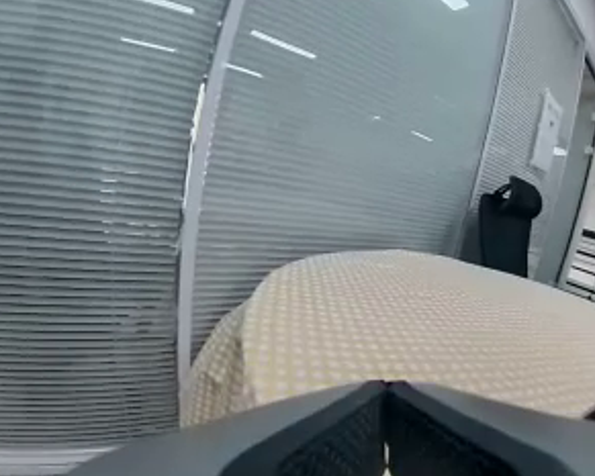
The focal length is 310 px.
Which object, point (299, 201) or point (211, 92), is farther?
point (299, 201)

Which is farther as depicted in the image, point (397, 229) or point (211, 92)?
point (397, 229)

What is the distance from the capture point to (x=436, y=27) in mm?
870

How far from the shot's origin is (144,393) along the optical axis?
32.09 inches

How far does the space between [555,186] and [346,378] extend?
216.8 cm

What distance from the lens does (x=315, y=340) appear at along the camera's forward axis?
1.251 feet

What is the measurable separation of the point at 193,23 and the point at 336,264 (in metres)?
0.637

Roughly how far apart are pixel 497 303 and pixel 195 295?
2.427 feet

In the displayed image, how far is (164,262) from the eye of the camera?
752 millimetres

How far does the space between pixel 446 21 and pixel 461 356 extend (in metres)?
1.123

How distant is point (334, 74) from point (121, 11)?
53.7 cm

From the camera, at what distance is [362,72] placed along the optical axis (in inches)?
32.41

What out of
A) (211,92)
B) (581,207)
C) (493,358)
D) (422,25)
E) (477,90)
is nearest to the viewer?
(493,358)

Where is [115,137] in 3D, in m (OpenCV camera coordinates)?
(-0.395, -0.207, 0.630)

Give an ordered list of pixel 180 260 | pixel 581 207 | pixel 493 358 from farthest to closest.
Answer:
pixel 581 207 > pixel 180 260 > pixel 493 358

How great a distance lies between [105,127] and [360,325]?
640mm

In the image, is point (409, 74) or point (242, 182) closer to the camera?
point (242, 182)

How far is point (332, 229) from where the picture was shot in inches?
36.91

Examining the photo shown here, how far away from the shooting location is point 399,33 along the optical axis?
82.6 centimetres

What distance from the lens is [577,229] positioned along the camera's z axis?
209.5 centimetres

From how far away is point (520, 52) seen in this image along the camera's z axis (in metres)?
1.087

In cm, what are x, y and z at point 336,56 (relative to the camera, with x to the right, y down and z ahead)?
(8.8, -50.3, 77.7)

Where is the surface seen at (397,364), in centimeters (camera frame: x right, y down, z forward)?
(11.5, 15.5, 34.2)
